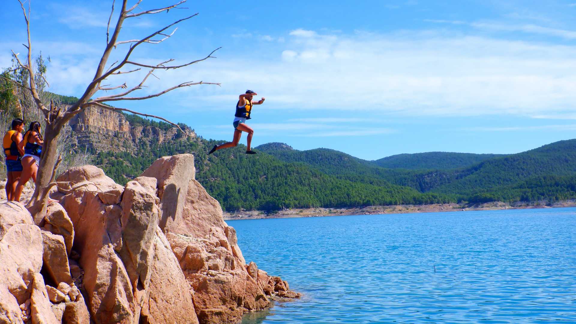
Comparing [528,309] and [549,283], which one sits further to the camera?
[549,283]

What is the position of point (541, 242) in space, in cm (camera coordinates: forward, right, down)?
(3666, 1935, 616)

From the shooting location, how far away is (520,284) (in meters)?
18.8

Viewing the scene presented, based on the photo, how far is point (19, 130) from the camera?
11.4 m

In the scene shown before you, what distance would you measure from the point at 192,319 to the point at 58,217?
163 inches

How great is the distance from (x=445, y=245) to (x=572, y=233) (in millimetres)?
16921

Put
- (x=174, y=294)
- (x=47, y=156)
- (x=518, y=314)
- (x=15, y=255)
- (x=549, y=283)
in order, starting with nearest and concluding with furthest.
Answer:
(x=15, y=255), (x=47, y=156), (x=174, y=294), (x=518, y=314), (x=549, y=283)

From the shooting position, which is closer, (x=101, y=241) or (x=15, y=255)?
(x=15, y=255)

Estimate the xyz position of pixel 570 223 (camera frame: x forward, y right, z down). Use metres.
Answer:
(61.88, 36.32, 7.97)

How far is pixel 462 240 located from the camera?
42000 mm

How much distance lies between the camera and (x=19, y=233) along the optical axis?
8.16 meters

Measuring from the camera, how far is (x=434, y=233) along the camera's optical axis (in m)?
53.8

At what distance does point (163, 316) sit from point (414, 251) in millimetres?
25909

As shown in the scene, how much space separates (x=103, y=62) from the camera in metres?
8.98

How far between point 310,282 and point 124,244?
39.3ft

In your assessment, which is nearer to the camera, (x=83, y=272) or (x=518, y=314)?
(x=83, y=272)

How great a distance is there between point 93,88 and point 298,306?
10.0 meters

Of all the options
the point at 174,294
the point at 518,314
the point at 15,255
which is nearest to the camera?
the point at 15,255

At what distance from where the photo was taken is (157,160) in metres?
15.1

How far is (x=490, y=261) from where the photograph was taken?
26.5 m

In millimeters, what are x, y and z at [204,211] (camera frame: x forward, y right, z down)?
(15930, -2756, 1624)

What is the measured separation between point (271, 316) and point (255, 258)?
1685cm

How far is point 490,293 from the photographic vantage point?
17.1m
